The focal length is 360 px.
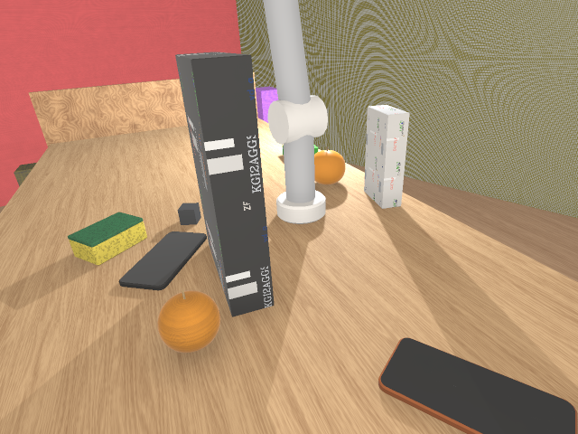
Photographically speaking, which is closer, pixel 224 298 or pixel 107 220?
pixel 224 298

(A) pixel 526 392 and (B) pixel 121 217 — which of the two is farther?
(B) pixel 121 217

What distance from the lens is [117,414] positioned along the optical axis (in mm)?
339

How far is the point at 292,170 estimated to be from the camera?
636 mm

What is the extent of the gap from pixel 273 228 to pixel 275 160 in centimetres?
40.3

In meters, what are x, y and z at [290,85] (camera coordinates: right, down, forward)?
(0.002, -0.211, 0.579)

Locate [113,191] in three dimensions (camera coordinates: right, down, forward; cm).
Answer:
(-42.1, -6.2, 86.6)

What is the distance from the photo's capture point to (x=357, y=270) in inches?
20.58

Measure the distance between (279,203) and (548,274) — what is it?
42.3 centimetres

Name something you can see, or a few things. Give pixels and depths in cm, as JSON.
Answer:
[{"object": "block", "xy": [189, 213], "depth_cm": 67.3}, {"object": "phone", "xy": [163, 261], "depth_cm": 55.7}, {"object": "box", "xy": [229, 173], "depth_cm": 37.2}]

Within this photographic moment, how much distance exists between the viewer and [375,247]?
1.893ft

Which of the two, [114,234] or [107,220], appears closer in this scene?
[114,234]

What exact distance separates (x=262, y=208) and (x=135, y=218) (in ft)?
1.08

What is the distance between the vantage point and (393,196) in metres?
0.69

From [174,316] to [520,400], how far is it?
1.091ft

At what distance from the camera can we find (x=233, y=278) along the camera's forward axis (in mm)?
426

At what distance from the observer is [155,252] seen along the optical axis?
1.912ft

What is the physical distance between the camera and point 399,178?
0.68 meters
